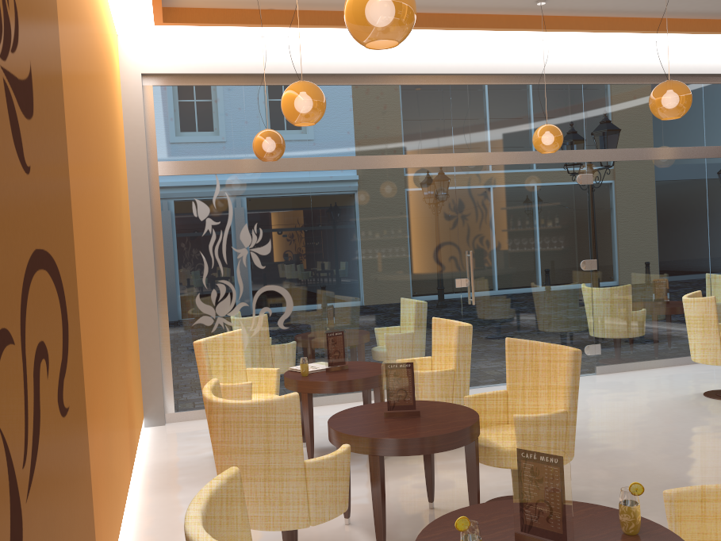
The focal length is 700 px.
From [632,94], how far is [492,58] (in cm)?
185

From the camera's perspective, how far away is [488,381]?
798 cm

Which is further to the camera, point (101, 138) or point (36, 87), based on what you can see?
point (101, 138)

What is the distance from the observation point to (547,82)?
8.09 meters

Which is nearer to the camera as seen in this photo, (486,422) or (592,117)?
(486,422)

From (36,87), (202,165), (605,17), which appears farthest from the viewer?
(605,17)

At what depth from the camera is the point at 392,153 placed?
25.1 ft

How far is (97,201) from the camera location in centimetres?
407

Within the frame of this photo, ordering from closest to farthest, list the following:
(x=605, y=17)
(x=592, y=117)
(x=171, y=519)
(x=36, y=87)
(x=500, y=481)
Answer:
(x=36, y=87) → (x=171, y=519) → (x=500, y=481) → (x=605, y=17) → (x=592, y=117)

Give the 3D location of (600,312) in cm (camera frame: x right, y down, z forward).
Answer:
(283, 49, 833)

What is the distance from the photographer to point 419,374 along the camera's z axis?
217 inches

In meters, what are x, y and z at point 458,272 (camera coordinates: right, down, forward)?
(1.10, 0.02, 7.87)

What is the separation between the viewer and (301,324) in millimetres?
7428

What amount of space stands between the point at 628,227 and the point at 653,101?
335 centimetres

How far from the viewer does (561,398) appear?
4398 millimetres

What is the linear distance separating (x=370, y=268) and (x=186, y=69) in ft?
9.12

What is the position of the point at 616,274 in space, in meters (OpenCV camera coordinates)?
(3.03, 0.05, 8.37)

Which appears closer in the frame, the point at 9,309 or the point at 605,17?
the point at 9,309

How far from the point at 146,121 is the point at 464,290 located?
382 centimetres

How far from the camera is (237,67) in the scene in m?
7.12

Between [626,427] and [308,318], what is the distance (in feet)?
10.7

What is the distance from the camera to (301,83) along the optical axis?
453cm

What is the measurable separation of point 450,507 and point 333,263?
3532 mm
